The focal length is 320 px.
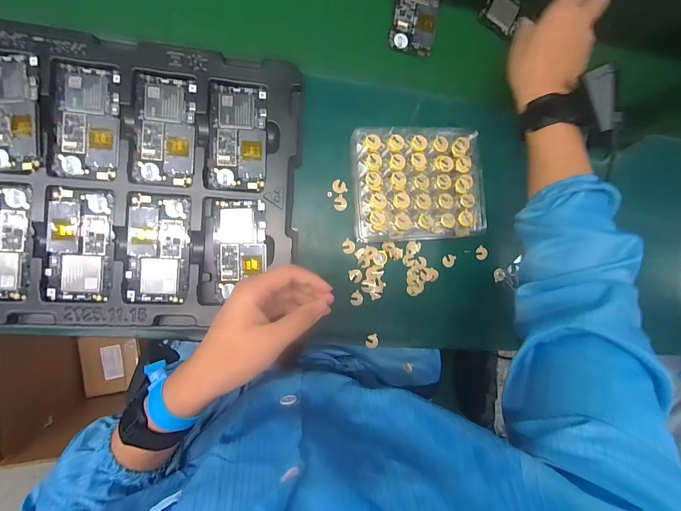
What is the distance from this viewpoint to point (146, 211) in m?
0.382

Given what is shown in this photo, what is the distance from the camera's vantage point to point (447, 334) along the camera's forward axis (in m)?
0.527

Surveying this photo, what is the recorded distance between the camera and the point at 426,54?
1.519ft

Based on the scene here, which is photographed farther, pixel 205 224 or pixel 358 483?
pixel 205 224

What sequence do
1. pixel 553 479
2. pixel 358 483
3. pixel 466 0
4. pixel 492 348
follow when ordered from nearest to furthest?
1. pixel 553 479
2. pixel 358 483
3. pixel 492 348
4. pixel 466 0

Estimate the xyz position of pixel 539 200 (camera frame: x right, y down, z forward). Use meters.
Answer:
(0.225, -0.062, 0.364)

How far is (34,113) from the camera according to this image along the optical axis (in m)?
0.353

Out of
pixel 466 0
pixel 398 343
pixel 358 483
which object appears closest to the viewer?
pixel 358 483

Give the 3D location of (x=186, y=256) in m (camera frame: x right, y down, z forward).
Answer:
(-0.187, 0.002, 0.392)

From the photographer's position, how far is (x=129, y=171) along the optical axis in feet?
1.238

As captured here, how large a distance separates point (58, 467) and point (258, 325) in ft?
0.733

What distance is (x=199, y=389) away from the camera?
28.2 centimetres

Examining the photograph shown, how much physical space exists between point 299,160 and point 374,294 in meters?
0.206

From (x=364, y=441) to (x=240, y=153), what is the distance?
34.4cm

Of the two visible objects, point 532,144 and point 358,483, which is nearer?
point 358,483

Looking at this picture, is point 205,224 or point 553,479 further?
point 205,224

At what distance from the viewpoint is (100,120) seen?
370 millimetres

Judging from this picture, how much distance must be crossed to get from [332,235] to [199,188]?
174 mm

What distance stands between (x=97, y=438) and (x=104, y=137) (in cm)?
32.1

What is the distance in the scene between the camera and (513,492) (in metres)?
0.229

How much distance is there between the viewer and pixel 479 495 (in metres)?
0.243

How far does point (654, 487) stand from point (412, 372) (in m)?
0.392

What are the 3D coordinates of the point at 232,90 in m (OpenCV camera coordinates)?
(-0.132, -0.202, 0.395)
